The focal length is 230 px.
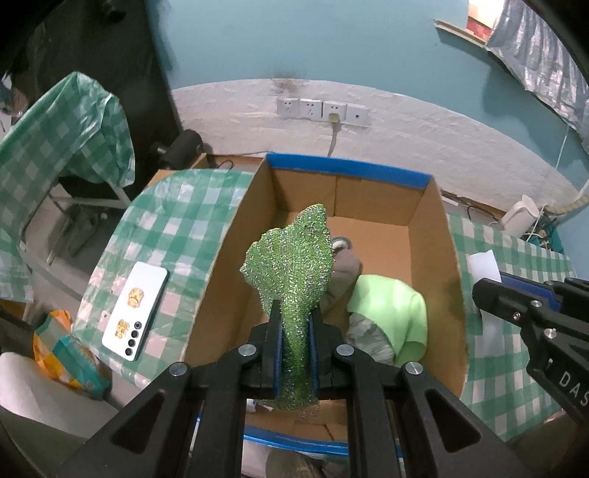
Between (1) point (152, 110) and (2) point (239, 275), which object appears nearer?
(2) point (239, 275)

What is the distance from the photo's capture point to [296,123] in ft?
2.602

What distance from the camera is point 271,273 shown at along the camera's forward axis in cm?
12.3

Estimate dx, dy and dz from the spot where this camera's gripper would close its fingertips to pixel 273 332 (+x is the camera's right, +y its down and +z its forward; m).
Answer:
(-0.008, 0.001, -0.041)

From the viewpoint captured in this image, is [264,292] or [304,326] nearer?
[304,326]

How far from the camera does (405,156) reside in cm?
77.7

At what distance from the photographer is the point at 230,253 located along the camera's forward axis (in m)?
0.225

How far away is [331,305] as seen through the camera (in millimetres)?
261

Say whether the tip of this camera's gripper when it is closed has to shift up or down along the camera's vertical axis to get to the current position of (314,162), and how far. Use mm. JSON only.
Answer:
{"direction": "up", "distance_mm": 146}

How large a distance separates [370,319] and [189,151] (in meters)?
0.952

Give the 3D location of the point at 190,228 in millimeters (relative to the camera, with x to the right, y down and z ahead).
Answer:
(-180, -34, 369)

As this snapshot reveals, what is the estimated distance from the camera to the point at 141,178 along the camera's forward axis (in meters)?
0.768

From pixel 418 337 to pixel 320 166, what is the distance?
242 millimetres

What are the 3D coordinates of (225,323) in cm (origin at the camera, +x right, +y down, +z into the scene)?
(-7.1, 7.9, 22.3)

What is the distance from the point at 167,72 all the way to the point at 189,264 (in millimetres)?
914

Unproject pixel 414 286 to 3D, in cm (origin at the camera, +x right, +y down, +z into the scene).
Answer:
(16.8, 5.3, 27.6)

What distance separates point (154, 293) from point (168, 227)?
132 mm

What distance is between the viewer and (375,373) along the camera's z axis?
65 mm

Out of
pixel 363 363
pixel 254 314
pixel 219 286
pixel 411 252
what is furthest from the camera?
pixel 411 252

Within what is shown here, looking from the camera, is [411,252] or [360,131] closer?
[411,252]

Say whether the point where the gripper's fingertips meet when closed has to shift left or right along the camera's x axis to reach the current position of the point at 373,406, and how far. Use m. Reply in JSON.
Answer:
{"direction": "right", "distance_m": 0.023}

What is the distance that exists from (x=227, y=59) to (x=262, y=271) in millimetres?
875

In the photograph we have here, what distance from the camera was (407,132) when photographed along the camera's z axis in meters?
0.683

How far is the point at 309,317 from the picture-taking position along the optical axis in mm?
104

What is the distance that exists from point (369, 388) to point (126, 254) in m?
0.428

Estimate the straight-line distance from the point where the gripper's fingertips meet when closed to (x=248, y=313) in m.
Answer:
0.167

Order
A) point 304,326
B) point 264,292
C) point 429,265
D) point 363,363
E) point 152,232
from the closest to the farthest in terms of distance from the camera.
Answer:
point 363,363 < point 304,326 < point 264,292 < point 429,265 < point 152,232
